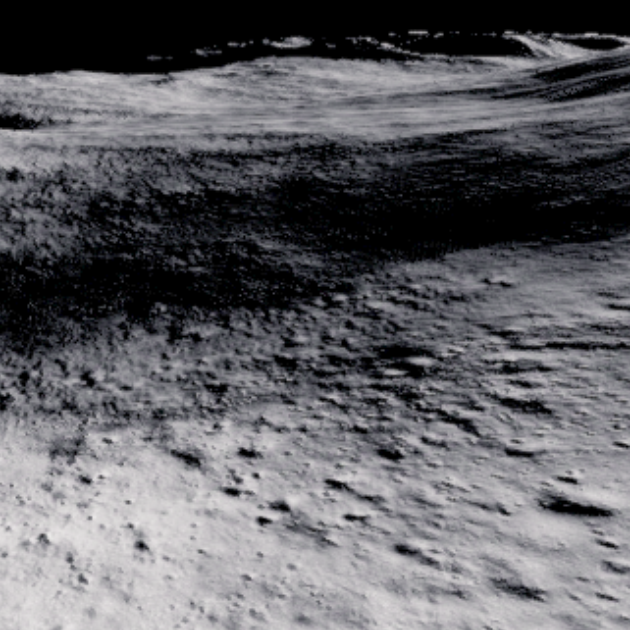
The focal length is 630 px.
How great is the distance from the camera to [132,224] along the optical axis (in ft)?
201

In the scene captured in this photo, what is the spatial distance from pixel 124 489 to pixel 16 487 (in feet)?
14.2

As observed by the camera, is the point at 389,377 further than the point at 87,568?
Yes

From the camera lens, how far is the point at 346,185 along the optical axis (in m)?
62.9

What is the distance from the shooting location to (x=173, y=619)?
12688 mm

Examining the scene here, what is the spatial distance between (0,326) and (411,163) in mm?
43174

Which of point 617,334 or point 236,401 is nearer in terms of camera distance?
point 617,334

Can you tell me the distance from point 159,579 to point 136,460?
8.54 meters

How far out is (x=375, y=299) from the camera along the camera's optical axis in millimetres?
37179

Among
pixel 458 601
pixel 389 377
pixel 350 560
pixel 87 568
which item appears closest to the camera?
pixel 458 601

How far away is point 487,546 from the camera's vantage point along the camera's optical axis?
13748 millimetres

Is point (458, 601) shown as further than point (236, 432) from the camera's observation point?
No

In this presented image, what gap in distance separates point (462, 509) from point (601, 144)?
52734 mm

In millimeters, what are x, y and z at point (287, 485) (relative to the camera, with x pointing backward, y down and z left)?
(-18282, 4562, 850)

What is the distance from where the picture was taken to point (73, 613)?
13.2m

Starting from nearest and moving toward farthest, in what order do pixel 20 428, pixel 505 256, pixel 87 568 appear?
1. pixel 87 568
2. pixel 20 428
3. pixel 505 256

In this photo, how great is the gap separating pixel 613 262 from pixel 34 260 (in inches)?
1813

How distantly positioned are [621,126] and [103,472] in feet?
206

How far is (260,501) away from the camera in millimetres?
17579

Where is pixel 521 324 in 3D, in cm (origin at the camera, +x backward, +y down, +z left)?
(-2835, 20, -878)

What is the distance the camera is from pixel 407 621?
38.7 feet

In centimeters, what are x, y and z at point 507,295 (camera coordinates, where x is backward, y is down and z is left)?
(-3265, -123, -952)

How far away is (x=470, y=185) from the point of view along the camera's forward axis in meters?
54.4
